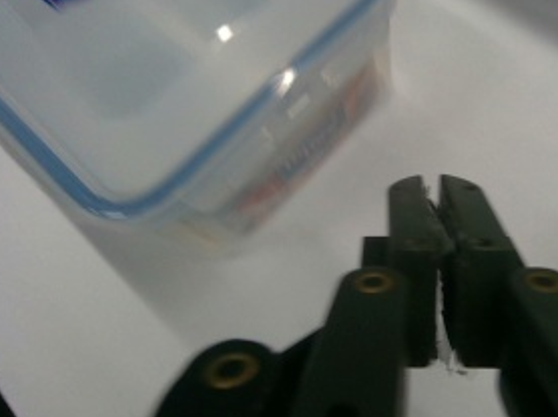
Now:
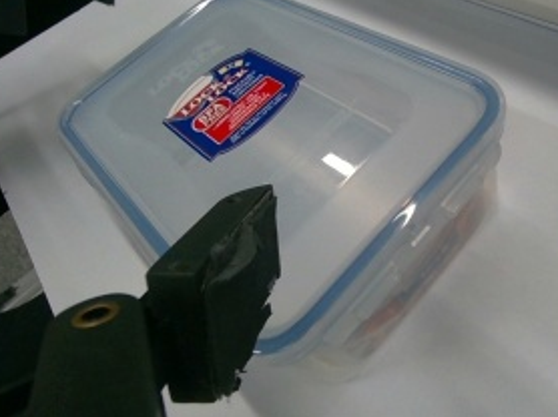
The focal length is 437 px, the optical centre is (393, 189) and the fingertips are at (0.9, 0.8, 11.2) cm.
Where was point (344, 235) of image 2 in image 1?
[215, 99]
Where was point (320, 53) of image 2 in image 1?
out of view
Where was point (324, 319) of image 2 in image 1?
[189, 184]
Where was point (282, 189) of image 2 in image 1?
[145, 48]
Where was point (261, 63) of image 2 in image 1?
out of view
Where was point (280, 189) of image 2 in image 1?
[143, 48]
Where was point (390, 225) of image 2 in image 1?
[265, 93]
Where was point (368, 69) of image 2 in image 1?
out of view
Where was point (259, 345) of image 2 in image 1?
[124, 209]
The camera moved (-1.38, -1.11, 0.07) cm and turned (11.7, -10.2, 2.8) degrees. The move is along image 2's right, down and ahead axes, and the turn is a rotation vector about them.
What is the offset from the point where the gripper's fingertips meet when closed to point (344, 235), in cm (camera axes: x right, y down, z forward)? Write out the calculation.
In image 1: (215, 99)
Lens distortion: small
Corrected for the turn = (215, 99) rotated by (-11.7, 10.2, -2.8) degrees = (301, 198)
Parallax in x = 301 - 344 = -43 px
Pixels from centre = 301 - 393 = -92 px
Depth = (focal length * move right - pixels from centre * move ahead) / parallax = (437 * (-1.38) - (-92) * 0.07) / (-43) = (-603.06 - (-6.44)) / (-43) = -596.62 / (-43) = 13.9 cm
Right of the camera = (x - centre x) * depth / focal length = (344 - 393) * 13.9 / 437 = -1.6 cm
Down from the camera = (y - centre y) * depth / focal length = (235 - 189) * 13.9 / 437 = 1.5 cm
From the fingertips = (right, down, depth) - fingertips = (-1.6, 1.5, 13.9) - (0.9, 0.8, 11.2) = (-2.5, 0.7, 2.7) cm
Is that point where the fingertips would close? no
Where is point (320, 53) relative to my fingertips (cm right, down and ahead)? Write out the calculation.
In image 1: out of view, so can't triangulate
Depth ≈ 18.4 cm
Right of the camera = (x - centre x) * depth / focal length = (320 - 393) * 18.4 / 437 = -3.1 cm
Down from the camera = (y - centre y) * depth / focal length = (53 - 189) * 18.4 / 437 = -5.7 cm
From the fingertips = (right, down, depth) - fingertips = (-3.1, -5.7, 18.4) - (0.9, 0.8, 11.2) = (-4.0, -6.5, 7.2) cm
Is that point where the fingertips would close? no
